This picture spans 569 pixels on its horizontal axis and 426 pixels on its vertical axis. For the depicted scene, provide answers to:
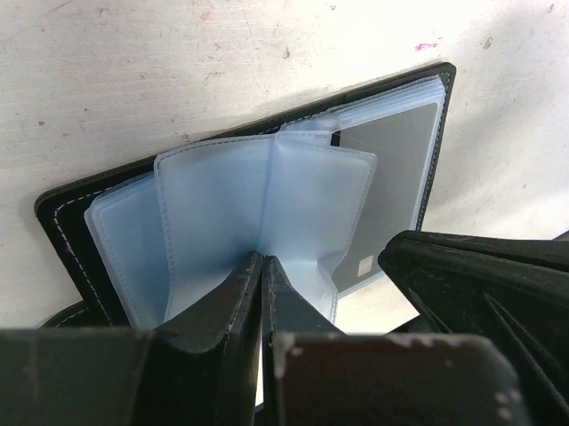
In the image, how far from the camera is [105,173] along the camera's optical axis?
10.3 centimetres

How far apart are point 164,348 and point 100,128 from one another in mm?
78

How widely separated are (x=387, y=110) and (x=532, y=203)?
0.740 feet

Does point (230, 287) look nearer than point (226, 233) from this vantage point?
Yes

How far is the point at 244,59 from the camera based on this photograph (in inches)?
4.35

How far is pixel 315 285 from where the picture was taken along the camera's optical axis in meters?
0.172

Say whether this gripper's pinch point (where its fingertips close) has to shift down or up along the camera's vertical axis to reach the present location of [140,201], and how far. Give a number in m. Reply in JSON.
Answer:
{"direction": "up", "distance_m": 0.022}

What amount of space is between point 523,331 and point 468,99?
0.365ft

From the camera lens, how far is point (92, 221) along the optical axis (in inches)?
3.98

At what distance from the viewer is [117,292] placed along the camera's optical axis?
0.378 feet

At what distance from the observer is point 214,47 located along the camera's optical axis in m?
0.104

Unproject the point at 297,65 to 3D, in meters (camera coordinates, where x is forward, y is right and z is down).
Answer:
(0.121, 0.004, -0.046)

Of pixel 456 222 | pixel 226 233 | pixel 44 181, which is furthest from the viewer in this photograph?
pixel 456 222

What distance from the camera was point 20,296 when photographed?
10.9 cm

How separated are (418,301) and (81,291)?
0.371 ft

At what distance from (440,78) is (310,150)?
0.069 m

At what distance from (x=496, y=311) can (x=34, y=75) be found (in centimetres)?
14.3

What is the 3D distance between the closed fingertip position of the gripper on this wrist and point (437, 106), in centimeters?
9.7

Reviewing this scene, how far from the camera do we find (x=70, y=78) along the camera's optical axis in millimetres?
89

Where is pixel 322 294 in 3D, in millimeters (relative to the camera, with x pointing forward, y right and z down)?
(180, 18, 38)

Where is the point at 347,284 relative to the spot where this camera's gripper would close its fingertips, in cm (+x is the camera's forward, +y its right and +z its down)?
(4.9, 4.1, 1.8)

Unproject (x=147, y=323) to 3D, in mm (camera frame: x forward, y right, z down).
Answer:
(127, -46, 37)

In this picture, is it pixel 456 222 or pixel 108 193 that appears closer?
pixel 108 193

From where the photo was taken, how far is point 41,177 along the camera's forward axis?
3.76 inches

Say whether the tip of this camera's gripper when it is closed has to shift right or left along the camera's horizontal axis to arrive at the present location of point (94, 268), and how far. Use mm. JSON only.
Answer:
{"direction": "left", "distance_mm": 46}

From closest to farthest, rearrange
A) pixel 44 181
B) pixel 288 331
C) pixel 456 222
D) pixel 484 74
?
pixel 288 331, pixel 44 181, pixel 484 74, pixel 456 222

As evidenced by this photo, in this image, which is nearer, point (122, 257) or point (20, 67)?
point (20, 67)
